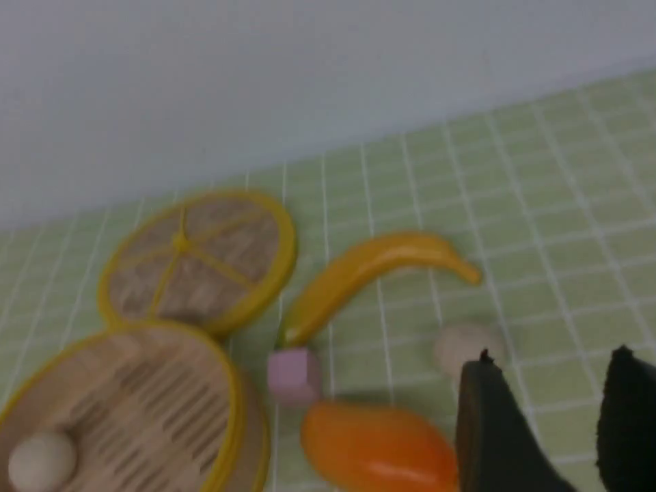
**Is point (453, 473) more in the foreground than point (283, 61)? (yes/no)**
yes

**Is point (631, 154) more in the foreground than point (557, 81)? (yes/no)**
yes

**Is point (70, 121) more in the foreground than point (133, 383)? (yes/no)**
no

**What's the depth to point (217, 94)? A rough figure will do. Tell me briefly.**
Roughly 684mm from the viewpoint.

